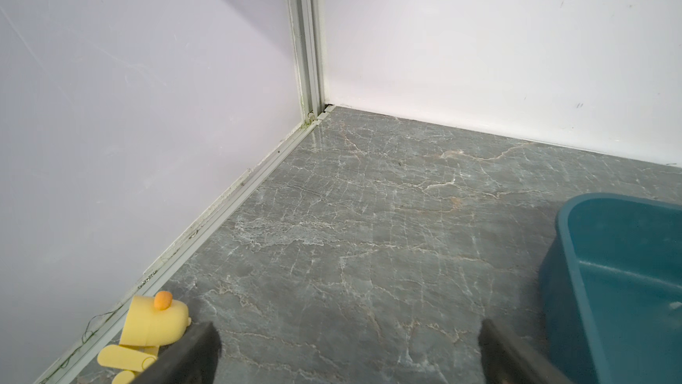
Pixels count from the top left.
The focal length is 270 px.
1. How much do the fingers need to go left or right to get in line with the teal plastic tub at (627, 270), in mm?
Maybe 230 mm right.
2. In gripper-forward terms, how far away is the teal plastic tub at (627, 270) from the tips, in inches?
3.8 in from the fingertips.
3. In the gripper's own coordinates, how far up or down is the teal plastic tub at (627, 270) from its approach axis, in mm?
The gripper should go 63 mm down.
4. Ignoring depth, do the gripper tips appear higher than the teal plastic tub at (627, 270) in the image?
No.
